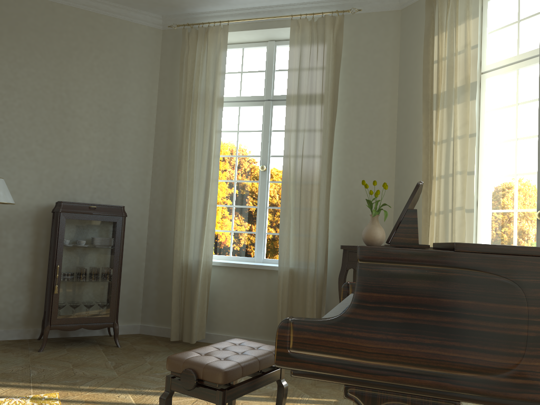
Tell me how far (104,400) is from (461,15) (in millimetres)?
3942

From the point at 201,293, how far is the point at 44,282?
161cm

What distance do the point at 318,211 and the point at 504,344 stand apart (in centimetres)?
326

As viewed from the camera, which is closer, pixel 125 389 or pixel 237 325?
pixel 125 389

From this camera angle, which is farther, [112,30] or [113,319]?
[112,30]

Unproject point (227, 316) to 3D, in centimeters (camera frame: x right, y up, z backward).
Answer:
(-45, -121, -494)

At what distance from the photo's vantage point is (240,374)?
2203mm

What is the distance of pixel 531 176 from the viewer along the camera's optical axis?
366cm

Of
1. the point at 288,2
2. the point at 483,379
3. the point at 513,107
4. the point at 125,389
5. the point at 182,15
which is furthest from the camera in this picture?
the point at 182,15

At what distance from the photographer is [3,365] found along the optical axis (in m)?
3.80

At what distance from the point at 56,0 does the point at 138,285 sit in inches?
124

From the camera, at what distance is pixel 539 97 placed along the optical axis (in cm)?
330

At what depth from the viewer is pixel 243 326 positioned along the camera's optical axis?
16.0 feet

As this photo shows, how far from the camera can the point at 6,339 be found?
181 inches

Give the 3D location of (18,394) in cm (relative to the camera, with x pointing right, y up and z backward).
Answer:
(-171, -130, -317)

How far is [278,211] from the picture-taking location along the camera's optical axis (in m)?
5.20

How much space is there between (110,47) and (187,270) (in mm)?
2607

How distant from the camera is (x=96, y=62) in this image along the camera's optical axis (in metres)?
5.10

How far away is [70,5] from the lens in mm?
4993

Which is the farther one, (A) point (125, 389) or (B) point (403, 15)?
(B) point (403, 15)

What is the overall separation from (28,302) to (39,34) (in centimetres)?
275

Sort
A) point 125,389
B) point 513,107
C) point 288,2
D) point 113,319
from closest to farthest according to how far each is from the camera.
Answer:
point 125,389
point 513,107
point 113,319
point 288,2

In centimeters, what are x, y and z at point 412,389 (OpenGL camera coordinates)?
(42, -56, -139)
